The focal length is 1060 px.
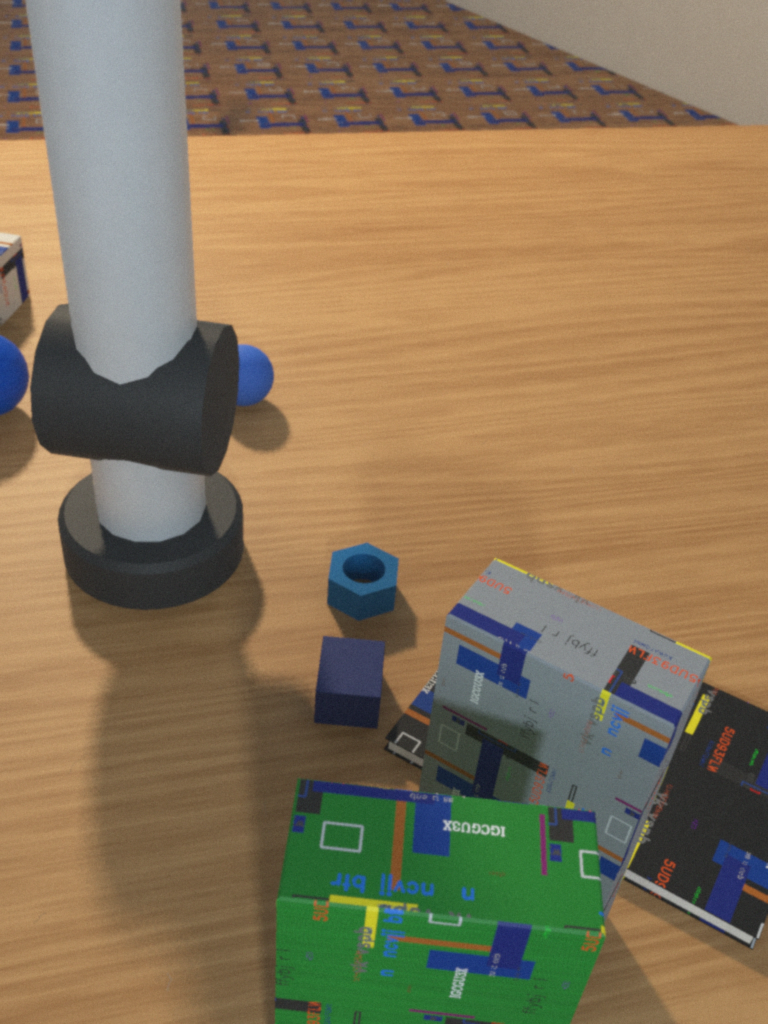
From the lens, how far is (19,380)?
0.698 m

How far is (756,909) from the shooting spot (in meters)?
0.470

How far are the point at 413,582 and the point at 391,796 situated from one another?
0.320 meters

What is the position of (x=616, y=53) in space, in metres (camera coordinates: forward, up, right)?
(3.911, 1.688, 0.856)

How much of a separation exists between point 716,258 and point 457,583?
525mm

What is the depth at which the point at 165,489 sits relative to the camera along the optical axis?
56.6 cm

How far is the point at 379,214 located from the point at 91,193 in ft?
1.913

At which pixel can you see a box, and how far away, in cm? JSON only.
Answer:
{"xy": [558, 708], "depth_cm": 36.3}

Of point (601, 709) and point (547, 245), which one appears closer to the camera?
point (601, 709)

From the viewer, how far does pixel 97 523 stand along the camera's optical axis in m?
0.594

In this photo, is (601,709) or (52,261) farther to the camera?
(52,261)

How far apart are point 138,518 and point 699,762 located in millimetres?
317

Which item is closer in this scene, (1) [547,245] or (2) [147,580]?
(2) [147,580]

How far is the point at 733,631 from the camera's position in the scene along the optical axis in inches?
24.21

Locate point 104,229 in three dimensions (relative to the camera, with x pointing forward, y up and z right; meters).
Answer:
(0.464, 0.123, -0.122)

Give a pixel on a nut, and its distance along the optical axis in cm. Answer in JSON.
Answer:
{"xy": [365, 568], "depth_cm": 62.0}

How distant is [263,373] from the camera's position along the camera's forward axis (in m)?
0.727

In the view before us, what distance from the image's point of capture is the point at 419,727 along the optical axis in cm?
53.3

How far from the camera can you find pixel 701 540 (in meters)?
0.675
